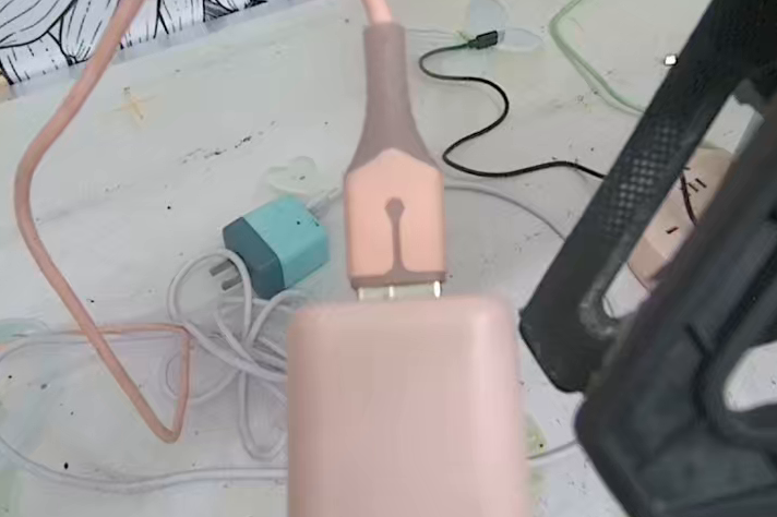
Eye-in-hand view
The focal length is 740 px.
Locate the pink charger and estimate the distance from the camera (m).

column 407, row 452, 0.077 m

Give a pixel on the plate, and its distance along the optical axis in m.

No plate in this image.

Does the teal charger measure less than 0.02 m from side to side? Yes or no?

No.

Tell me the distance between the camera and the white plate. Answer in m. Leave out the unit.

Not visible.

